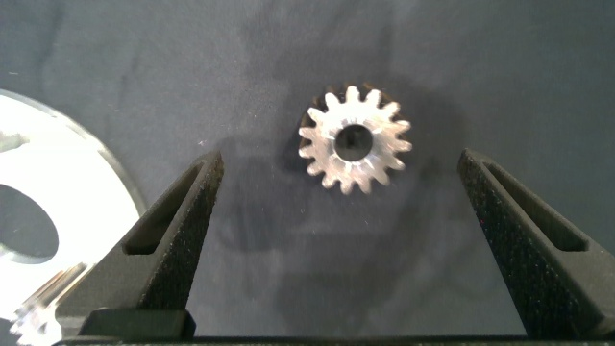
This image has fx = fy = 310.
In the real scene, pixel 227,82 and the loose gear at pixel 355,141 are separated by 6.3 centimetres, point to point.
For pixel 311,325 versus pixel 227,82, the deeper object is pixel 311,325.
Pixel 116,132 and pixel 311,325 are 15.2 centimetres apart.
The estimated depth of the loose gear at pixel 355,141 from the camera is 14.1 centimetres.
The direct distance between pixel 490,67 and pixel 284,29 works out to 8.8 centimetres.
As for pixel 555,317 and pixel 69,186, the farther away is pixel 69,186.
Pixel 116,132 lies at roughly 14.8 centimetres from the camera.
